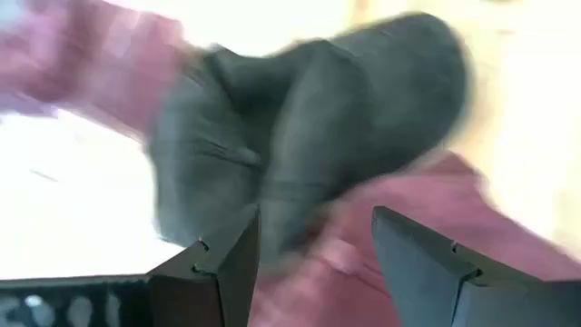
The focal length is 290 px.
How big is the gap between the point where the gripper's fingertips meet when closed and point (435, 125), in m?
0.153

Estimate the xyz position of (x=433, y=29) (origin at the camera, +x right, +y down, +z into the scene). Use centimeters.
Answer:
(10.9, -10.6, 22.6)

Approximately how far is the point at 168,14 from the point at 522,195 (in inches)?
15.52

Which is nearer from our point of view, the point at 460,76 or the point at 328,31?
the point at 460,76

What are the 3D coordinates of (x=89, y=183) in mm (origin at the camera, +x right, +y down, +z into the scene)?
(-208, 17, 297)

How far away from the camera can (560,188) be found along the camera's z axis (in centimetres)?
20.2

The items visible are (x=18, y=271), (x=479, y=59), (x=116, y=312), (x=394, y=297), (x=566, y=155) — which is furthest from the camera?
(x=18, y=271)

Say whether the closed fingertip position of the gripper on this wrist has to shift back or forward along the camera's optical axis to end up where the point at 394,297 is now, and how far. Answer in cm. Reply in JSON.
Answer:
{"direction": "back", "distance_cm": 2.1}

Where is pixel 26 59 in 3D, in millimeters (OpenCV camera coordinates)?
(-227, -91, 248)

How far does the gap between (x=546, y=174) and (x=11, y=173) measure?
510 mm

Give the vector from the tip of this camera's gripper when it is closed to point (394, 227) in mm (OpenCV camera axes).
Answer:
(20, -1, -21)

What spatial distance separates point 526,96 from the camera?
22.5 cm

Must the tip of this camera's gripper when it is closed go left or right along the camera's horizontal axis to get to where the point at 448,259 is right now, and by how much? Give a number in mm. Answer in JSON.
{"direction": "right", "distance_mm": 26}

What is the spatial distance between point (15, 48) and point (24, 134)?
13.8 cm

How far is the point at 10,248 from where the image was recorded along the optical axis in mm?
295

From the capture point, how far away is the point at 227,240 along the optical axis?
7.5 centimetres

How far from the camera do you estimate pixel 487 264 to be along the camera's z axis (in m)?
0.065

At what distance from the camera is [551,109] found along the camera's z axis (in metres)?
0.218

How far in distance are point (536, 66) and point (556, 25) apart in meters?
0.041

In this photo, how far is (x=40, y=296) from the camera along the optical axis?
35mm

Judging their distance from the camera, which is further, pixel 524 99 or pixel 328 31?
pixel 328 31

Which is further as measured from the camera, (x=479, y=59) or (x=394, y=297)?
(x=479, y=59)

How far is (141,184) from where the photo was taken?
0.282 metres

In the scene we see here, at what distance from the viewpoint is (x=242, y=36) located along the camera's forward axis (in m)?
0.309

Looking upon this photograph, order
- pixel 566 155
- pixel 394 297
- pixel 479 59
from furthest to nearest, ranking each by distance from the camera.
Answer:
1. pixel 479 59
2. pixel 566 155
3. pixel 394 297

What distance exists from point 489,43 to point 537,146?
96 millimetres
